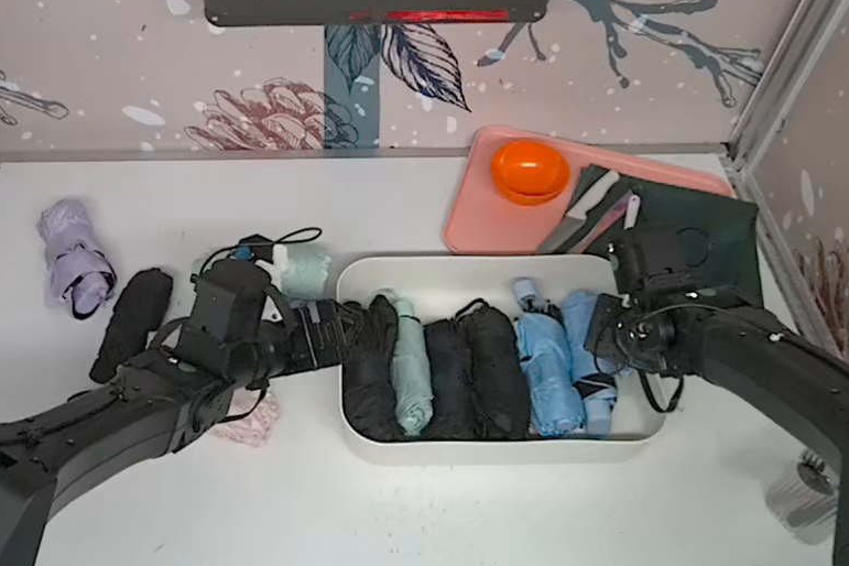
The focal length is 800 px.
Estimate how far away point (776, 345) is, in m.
0.592
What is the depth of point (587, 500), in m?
0.893
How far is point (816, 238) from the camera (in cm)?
111.0
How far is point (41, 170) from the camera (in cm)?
124.1
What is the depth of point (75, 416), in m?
0.555
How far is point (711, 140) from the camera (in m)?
1.266
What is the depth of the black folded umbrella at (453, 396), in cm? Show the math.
Real span ≈ 9.6 cm
Edge pixels: (453, 355), (453, 437)
Span in the image = 437 - 355 = 82 px
Distance from the camera = focal length * real span / span in the image = 800 * 9.6 / 82 = 93.7 cm
